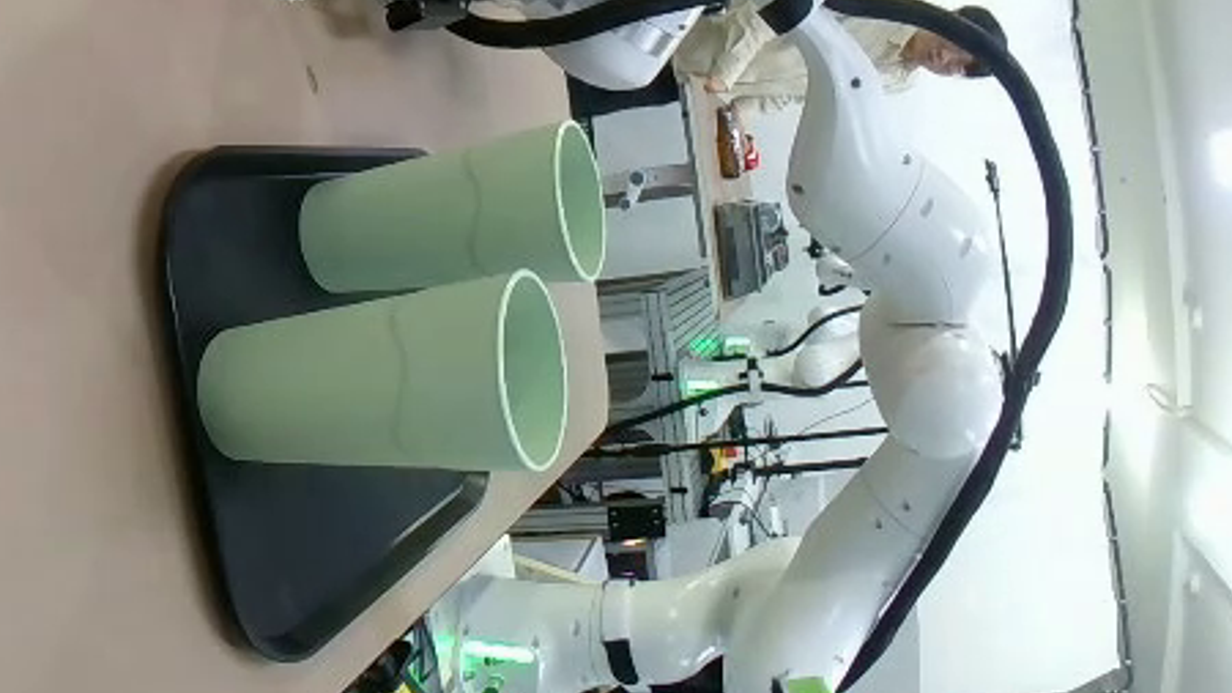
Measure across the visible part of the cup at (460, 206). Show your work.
Physical size ≈ 16.3 cm
Opposite edges: (301, 214), (602, 199)
Size in pixels = √((602 - 301)² + (214 - 199)²) = 301 px
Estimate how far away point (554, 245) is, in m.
0.480
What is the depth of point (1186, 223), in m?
3.756
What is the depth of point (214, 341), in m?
0.448
